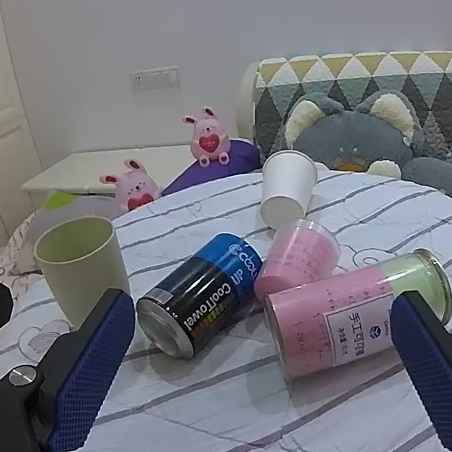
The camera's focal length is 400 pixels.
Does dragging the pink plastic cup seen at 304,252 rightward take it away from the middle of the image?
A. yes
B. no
A. yes
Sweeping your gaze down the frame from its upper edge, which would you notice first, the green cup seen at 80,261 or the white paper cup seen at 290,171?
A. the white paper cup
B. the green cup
A. the white paper cup
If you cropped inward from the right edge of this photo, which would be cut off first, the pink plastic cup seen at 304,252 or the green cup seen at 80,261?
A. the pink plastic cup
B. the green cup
A. the pink plastic cup
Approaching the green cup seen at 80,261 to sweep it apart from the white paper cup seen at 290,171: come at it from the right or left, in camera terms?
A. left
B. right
B. right
